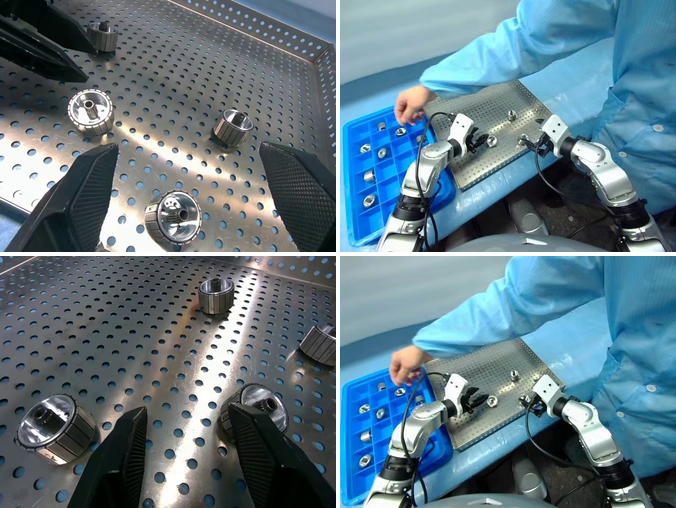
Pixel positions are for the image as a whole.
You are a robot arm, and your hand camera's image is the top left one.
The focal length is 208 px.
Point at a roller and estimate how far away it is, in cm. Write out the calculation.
Location: (174, 216)
Endpoints: (145, 217), (201, 217)
Size in pixels = 201 − 145 = 56 px
Physical size ≈ 4.0 cm
Distance = focal length × physical size / size in pixels = 208 × 4.0 / 56 = 14.9 cm
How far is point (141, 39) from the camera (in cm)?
30.5
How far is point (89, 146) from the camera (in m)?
0.184
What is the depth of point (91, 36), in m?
0.247
